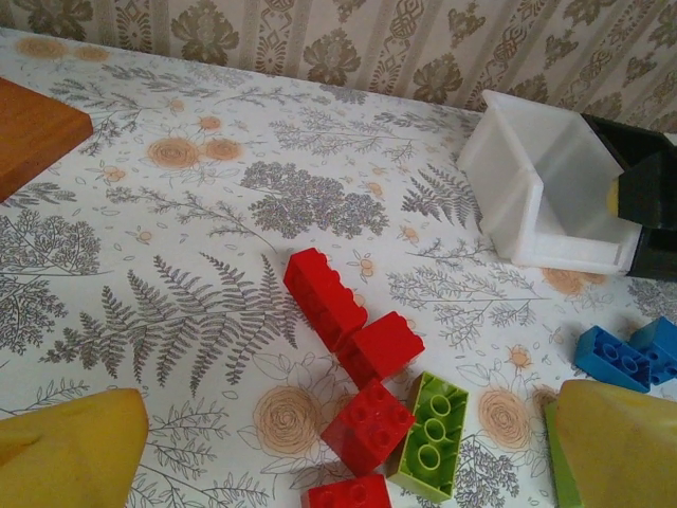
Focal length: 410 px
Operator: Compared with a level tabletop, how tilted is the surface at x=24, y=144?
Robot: 2 deg
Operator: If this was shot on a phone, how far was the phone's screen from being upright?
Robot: 48 deg
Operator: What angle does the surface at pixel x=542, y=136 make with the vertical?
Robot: 6 deg
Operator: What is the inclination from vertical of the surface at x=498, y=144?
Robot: 5 deg
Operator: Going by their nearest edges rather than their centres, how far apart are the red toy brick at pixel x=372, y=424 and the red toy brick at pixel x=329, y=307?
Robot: 0.035 m
